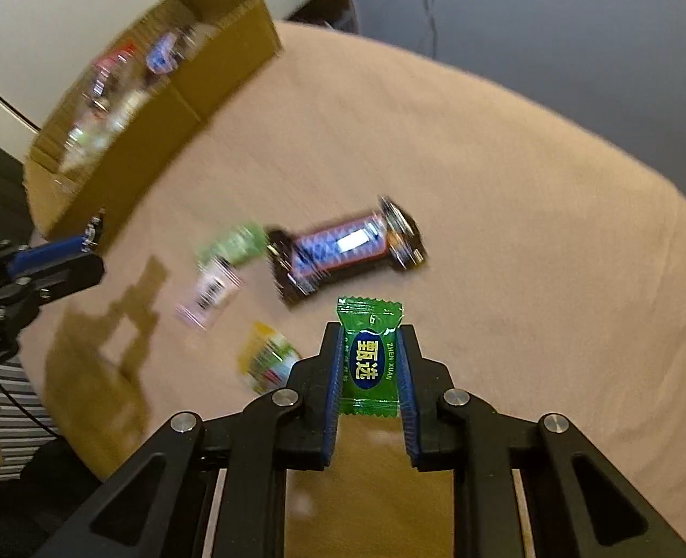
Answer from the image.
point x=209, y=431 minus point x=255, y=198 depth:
-15 cm
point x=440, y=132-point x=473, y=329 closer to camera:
point x=473, y=329
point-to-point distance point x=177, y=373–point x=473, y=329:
20 cm
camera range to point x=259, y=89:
25 cm
